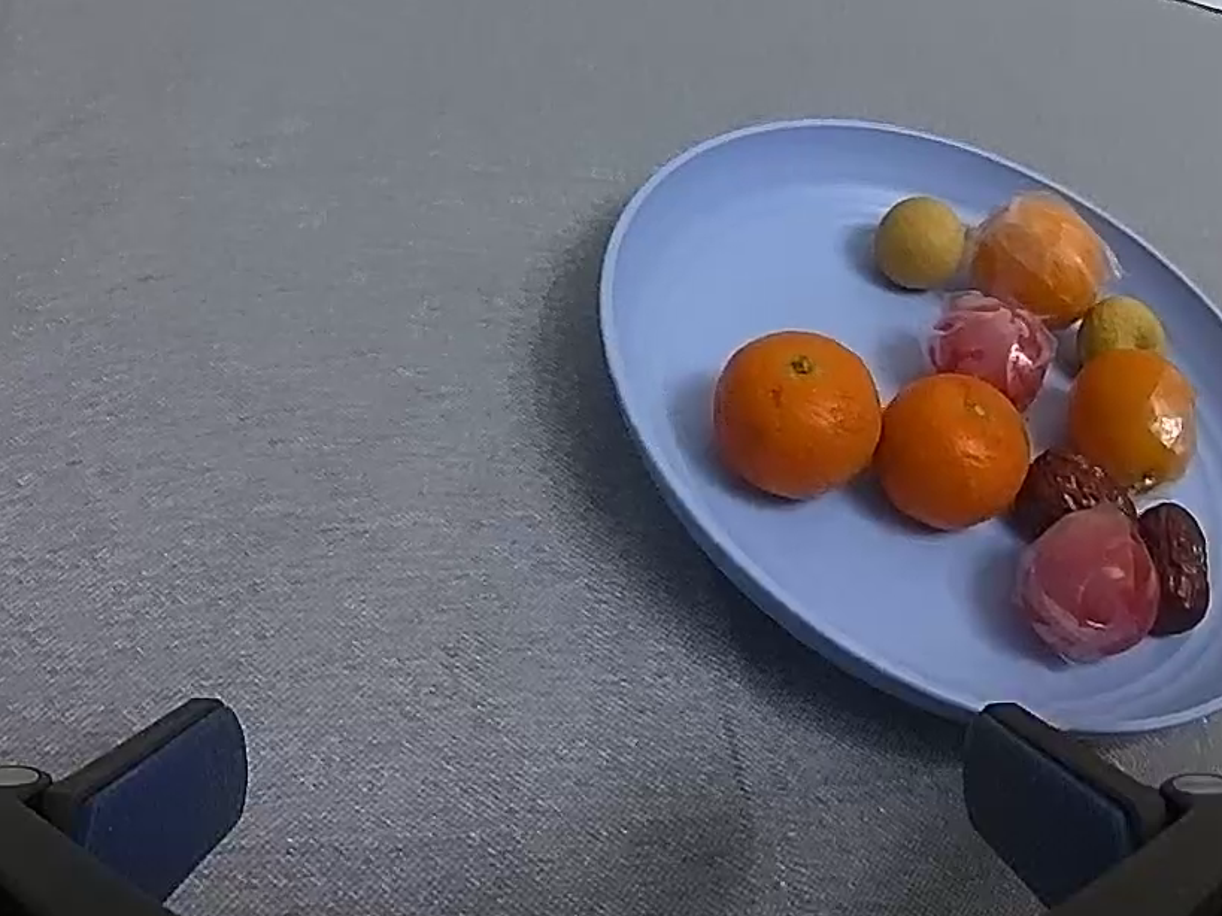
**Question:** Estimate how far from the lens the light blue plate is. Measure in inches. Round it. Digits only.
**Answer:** 12

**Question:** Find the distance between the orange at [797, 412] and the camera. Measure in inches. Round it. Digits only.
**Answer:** 9

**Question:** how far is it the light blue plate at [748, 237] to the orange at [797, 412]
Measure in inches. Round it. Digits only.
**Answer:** 3

